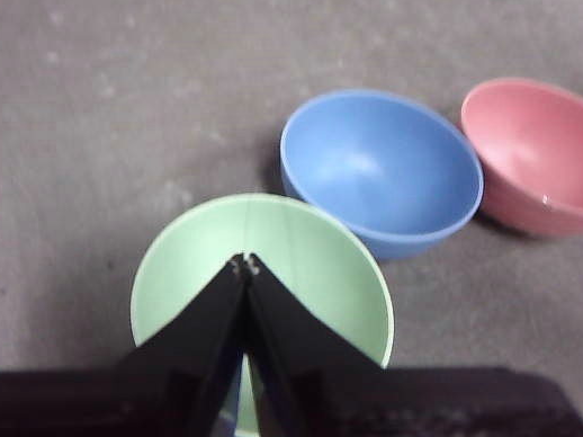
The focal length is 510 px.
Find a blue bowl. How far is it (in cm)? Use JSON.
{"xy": [369, 155], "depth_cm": 44.6}
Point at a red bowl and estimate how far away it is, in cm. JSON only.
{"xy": [530, 130], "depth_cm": 48.1}
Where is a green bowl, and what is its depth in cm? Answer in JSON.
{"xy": [312, 253], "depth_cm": 34.2}
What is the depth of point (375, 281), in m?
0.31
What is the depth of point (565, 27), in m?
0.66
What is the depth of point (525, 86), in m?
0.47
